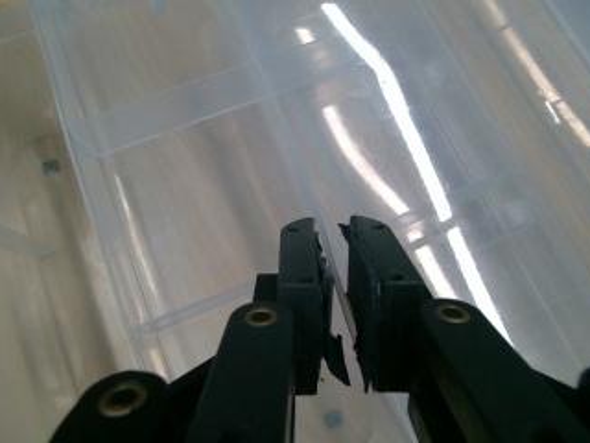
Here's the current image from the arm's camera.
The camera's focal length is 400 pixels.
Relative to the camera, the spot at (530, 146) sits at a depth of 334 mm.
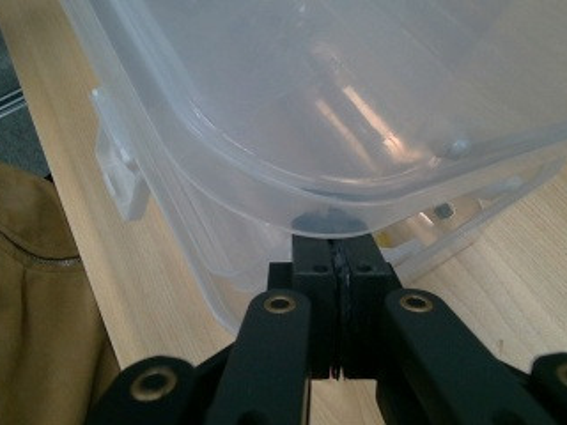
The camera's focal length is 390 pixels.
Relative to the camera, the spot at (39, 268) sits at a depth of 327 mm.
